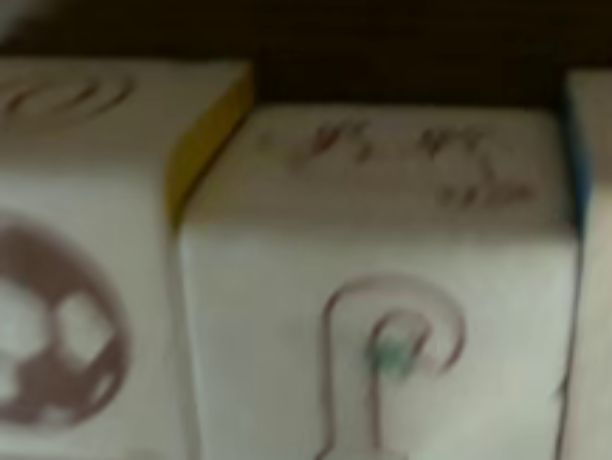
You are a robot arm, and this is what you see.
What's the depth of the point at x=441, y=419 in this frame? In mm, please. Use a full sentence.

From where the picture was taken, the point at x=441, y=419 is about 73mm away.

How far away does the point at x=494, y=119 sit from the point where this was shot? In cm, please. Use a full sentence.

Along the camera's viewing axis, the point at x=494, y=119 is 8.8cm out.

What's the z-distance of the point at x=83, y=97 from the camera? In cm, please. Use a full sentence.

The point at x=83, y=97 lies at roughly 8.3cm from the camera.

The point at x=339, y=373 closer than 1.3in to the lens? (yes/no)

no

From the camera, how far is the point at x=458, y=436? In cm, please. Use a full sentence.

The point at x=458, y=436 appears at a camera distance of 7.3cm.

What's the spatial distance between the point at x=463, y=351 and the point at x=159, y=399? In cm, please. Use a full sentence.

distance from the point at x=463, y=351 to the point at x=159, y=399 is roughly 2.6cm

